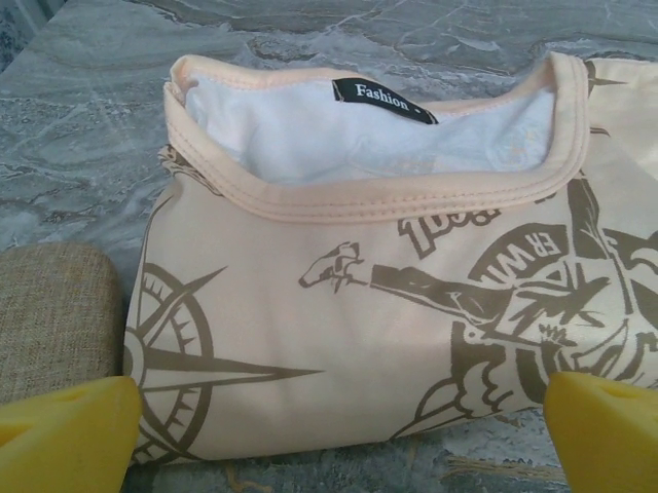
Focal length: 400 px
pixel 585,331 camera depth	11.3 cm
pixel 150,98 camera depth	25.5 cm
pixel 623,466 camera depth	6.9 cm
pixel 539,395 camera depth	11.6 cm
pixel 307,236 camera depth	12.8 cm
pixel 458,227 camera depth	12.6 cm
